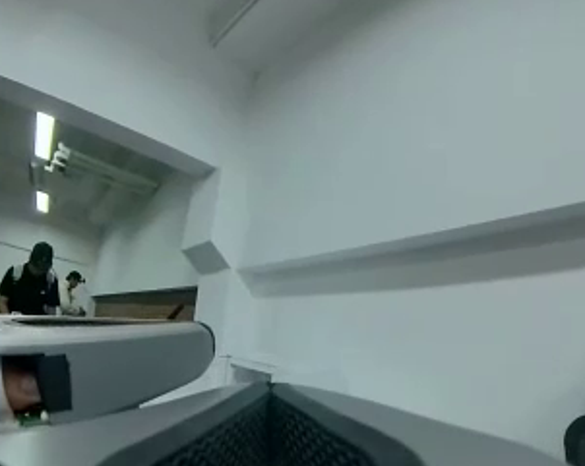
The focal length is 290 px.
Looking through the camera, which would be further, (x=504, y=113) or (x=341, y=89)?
(x=341, y=89)

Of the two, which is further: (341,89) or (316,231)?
(341,89)

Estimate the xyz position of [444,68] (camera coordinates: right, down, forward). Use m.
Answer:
(0.627, -0.675, 1.042)

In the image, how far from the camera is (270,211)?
1602mm

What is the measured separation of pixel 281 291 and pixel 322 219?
0.522 metres

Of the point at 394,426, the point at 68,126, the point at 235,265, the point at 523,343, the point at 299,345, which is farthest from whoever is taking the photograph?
the point at 68,126

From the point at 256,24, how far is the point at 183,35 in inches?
21.44

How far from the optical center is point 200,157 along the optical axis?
1.778 metres

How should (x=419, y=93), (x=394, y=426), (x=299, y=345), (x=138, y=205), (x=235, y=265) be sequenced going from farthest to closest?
(x=138, y=205) > (x=235, y=265) > (x=299, y=345) > (x=419, y=93) > (x=394, y=426)

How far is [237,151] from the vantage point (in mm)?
1925

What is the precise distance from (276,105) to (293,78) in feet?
0.720

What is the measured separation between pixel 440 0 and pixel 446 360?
62.98 inches

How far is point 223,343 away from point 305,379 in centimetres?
74.0

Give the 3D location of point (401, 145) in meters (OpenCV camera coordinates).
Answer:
(0.434, -0.345, 1.102)

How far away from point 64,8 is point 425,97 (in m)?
2.081

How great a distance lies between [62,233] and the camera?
488.9 cm

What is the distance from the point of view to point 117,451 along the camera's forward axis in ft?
0.187

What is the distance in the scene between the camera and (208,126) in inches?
73.52

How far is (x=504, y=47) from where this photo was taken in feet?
2.835

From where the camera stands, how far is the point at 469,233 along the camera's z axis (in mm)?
906

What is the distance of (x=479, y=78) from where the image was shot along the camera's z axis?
0.923m

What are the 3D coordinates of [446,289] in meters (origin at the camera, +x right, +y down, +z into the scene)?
(0.561, 0.202, 0.988)

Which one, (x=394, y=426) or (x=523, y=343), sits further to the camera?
(x=523, y=343)
